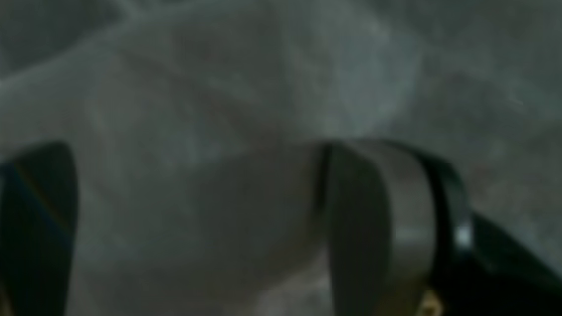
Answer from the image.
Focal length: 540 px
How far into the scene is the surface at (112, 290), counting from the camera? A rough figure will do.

6 inches.

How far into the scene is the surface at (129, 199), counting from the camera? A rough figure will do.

6 inches.

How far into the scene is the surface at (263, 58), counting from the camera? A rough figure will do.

5 inches.

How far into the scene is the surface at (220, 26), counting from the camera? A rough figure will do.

5 inches.

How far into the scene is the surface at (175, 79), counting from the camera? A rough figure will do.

6 inches.

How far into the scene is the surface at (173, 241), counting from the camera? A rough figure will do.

6 inches.

